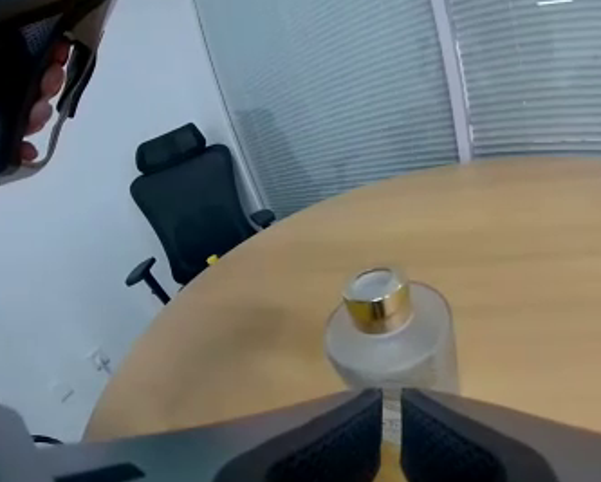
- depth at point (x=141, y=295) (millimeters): 1403
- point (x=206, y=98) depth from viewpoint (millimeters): 1369
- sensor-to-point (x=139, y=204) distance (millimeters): 1335
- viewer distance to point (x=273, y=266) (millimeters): 428
